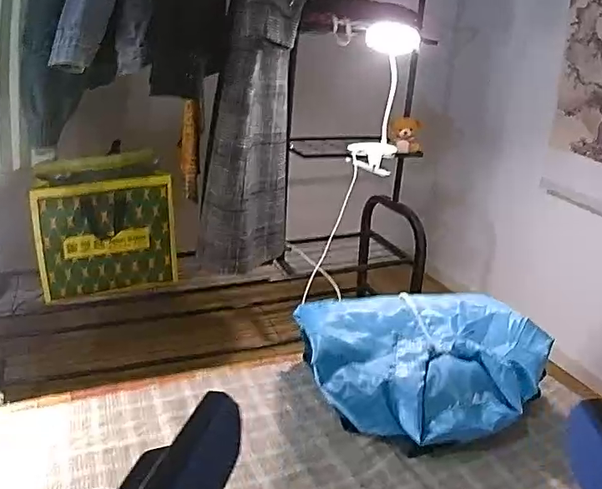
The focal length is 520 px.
(1) If you stretched a string from pixel (364, 317) straight to pixel (118, 298), how long would it be?
Solution: Around 66.9 cm, point to point.
(2) I want to know how far pixel (582, 321) is from the camera.
Solution: Somewhere near 126.1 cm.
(3) What's the camera depth reading for pixel (154, 431)?
Solution: I'd say 62.8 cm.
